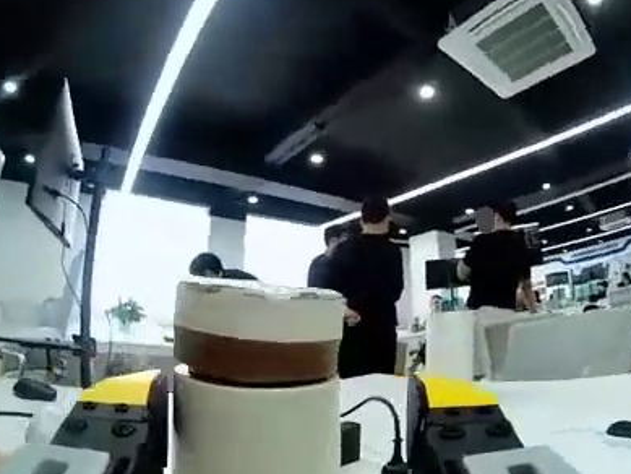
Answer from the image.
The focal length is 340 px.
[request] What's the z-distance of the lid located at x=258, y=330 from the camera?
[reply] 0.3 feet
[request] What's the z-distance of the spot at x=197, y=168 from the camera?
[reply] 12.7 feet
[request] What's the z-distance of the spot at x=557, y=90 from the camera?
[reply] 8.0 feet
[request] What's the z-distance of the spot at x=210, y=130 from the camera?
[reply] 10.9 feet
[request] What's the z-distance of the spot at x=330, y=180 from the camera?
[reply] 14.8 feet
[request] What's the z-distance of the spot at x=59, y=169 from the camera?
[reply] 2.4 feet
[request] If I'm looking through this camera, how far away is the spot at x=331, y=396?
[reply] 0.3 feet
